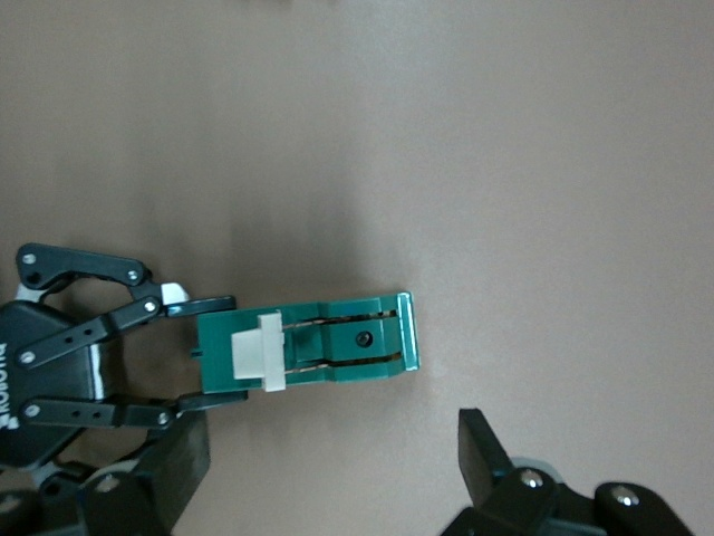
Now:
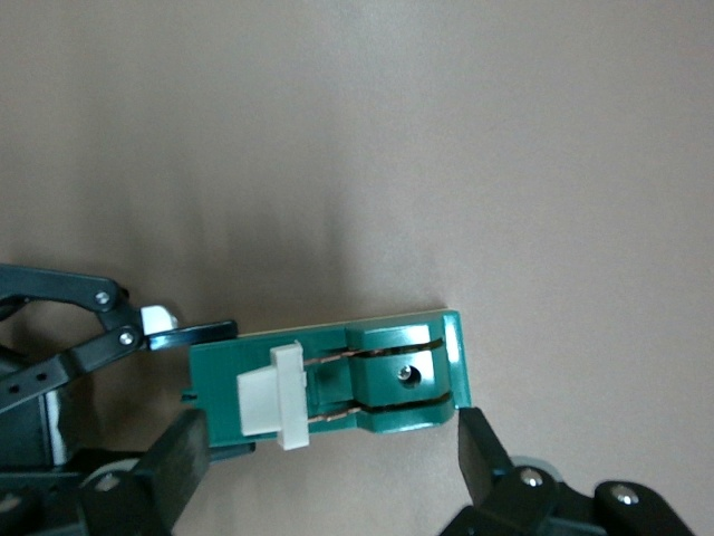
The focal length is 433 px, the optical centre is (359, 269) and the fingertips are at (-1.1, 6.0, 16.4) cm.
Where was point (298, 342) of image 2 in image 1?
[279, 311]
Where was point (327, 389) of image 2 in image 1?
[303, 350]
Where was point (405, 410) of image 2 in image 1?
[361, 365]
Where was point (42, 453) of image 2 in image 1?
[87, 390]
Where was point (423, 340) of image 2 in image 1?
[376, 310]
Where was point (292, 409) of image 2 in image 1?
[273, 361]
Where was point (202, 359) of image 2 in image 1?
[207, 323]
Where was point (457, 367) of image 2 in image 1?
[409, 336]
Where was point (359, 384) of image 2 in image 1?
[326, 345]
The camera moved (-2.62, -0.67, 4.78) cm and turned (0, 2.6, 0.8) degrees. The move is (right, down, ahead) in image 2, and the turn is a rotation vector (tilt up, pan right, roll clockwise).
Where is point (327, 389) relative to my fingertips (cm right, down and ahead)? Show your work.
In image 1: (303, 350)
Lens distortion: small
With the camera's turn undone = (303, 350) rotated by (0, -2.6, -0.8) degrees = (284, 351)
Parallax in x = 284 - 327 = -43 px
Pixels from centre = 284 - 359 = -75 px
Depth = (focal length · move right - pixels from centre · move ahead) / parallax = (433 · (-2.62) - (-75) · 4.78) / (-43) = (-1134.46 - (-358.5)) / (-43) = -775.96 / (-43) = 18.0 cm
Right of the camera = (x - centre x) · depth / focal length = (327 - 359) · 18.0 / 433 = -1.3 cm
Down from the camera = (y - centre y) · depth / focal length = (389 - 269) · 18.0 / 433 = 5.0 cm
From the fingertips = (right, down, depth) - fingertips = (-1.3, 5.0, 18.0) - (-1.1, 6.0, 16.4) = (-0.2, -1.0, 1.6) cm
Would the fingertips close on that exact spot? no
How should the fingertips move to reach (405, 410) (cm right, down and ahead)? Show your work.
In image 1: (361, 365)
Lens distortion: small
With the camera's turn undone = (361, 365) rotated by (0, -2.6, -0.8) degrees = (343, 365)
Parallax in x = 343 - 405 = -62 px
Pixels from centre = 343 - 359 = -16 px
Depth = (focal length · move right - pixels from centre · move ahead) / parallax = (433 · (-2.62) - (-16) · 4.78) / (-62) = (-1134.46 - (-76.48)) / (-62) = -1057.98 / (-62) = 17.1 cm
Right of the camera = (x - centre x) · depth / focal length = (405 - 359) · 17.1 / 433 = 1.8 cm
Down from the camera = (y - centre y) · depth / focal length = (410 - 269) · 17.1 / 433 = 5.6 cm
From the fingertips = (right, down, depth) - fingertips = (1.8, 5.6, 17.1) - (-1.1, 6.0, 16.4) = (2.9, -0.4, 0.7) cm
Would the fingertips close on that exact spot? maybe
